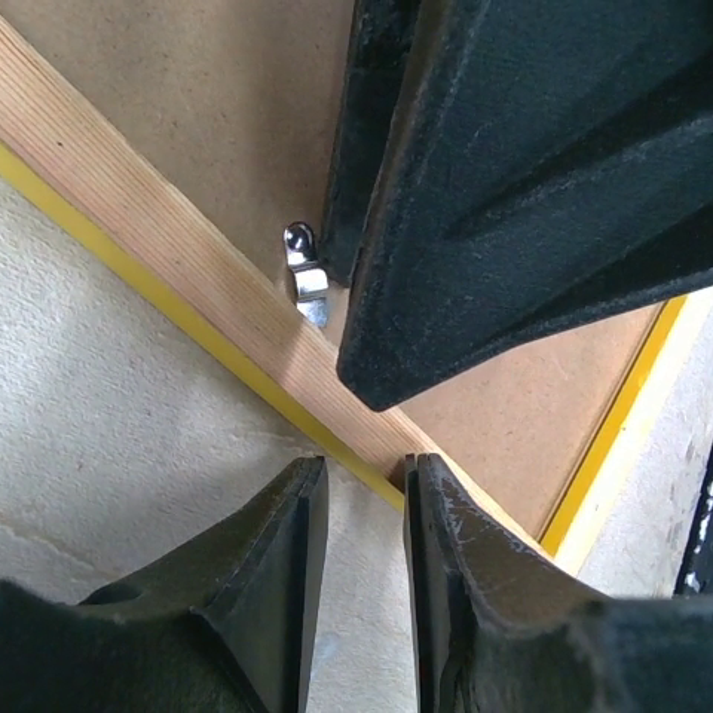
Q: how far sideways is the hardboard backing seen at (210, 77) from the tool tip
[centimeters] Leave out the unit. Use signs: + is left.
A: 3.0
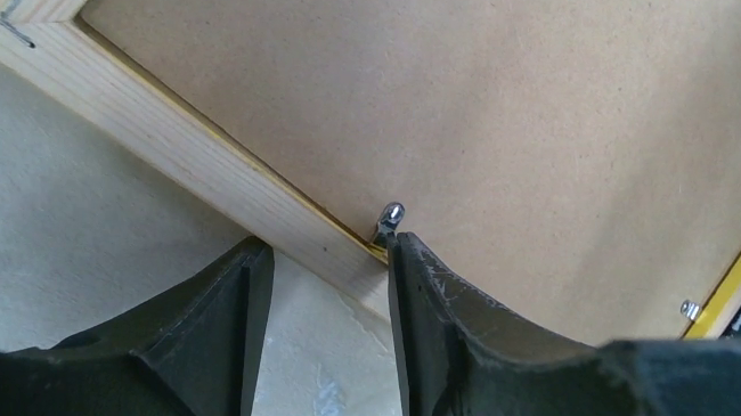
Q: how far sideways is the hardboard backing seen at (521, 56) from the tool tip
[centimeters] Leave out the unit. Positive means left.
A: -6.8
